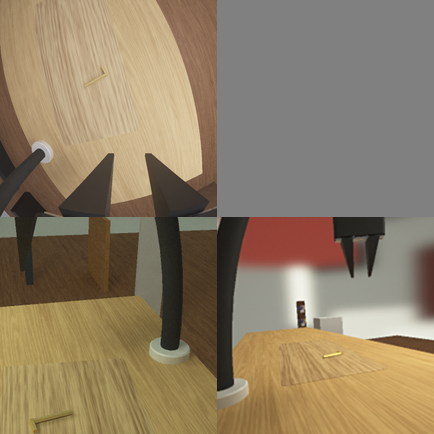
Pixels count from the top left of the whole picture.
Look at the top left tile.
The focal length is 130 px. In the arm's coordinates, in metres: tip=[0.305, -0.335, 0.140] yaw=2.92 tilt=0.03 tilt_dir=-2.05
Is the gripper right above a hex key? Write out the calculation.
Hex key: at (98, 78)
Where the gripper would land: (124, 112)
Gap right in the image ≈ -0.075 m
Gap up in the image ≈ 0.100 m
Image right, in the arm's axes = (cos(yaw), sin(yaw)) = (cos(2.92), sin(2.92)) = (-0.976, 0.220)
Image up, in the arm's axes = (-sin(yaw), cos(yaw)) = (-0.220, -0.976)
Move = gap right × image right + gap up × image up = -0.075 × (-0.976, 0.220) + 0.100 × (-0.220, -0.976) = (0.051, -0.114) m
New position = tip + move = (0.305, -0.335) + (0.051, -0.114) = (0.356, -0.449) m
Length of the move = √(0.051² + (-0.114)²) = 0.125 m
Lined up (within 0.02 m)? 0.125 ≥ 0.02, so no
